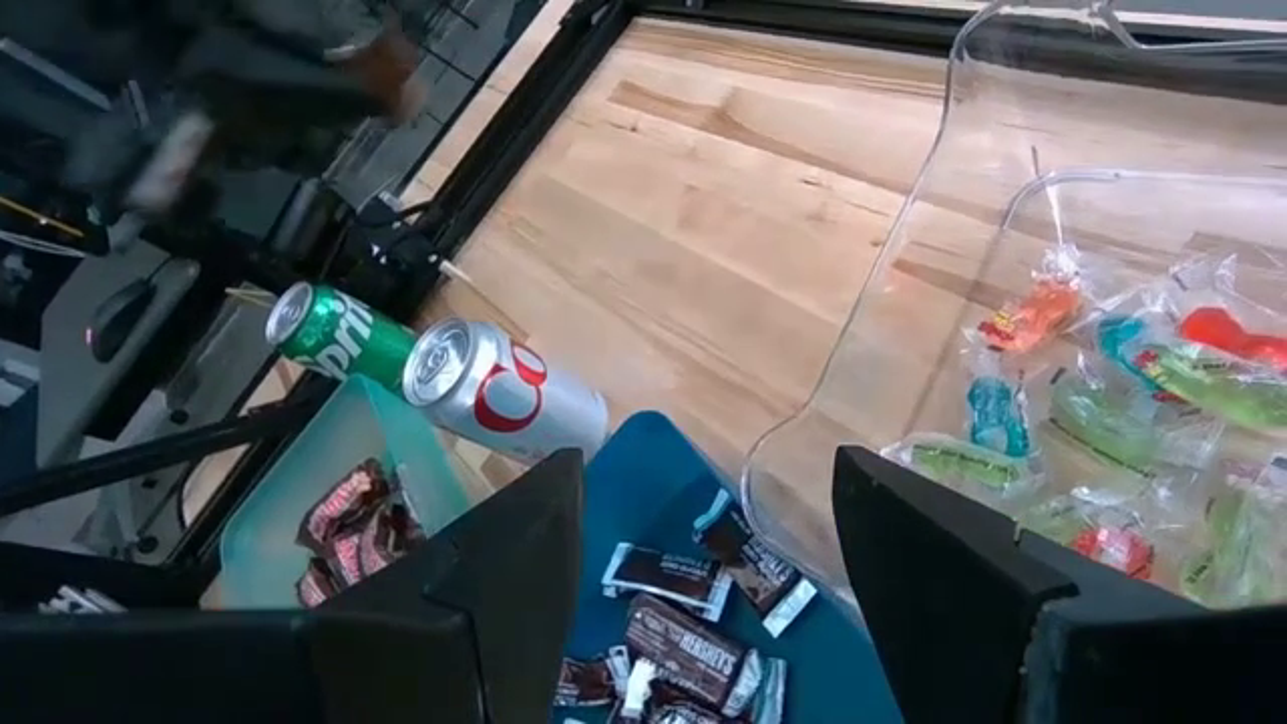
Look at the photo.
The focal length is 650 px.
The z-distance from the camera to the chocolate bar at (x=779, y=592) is 31.6 centimeters.
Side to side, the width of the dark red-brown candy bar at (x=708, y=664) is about 3.0 centimeters.
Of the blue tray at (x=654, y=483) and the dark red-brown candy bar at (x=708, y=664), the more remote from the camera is the blue tray.
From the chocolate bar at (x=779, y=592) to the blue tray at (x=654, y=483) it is 9.3 centimeters.
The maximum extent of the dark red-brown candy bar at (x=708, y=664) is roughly 7.3 centimeters.
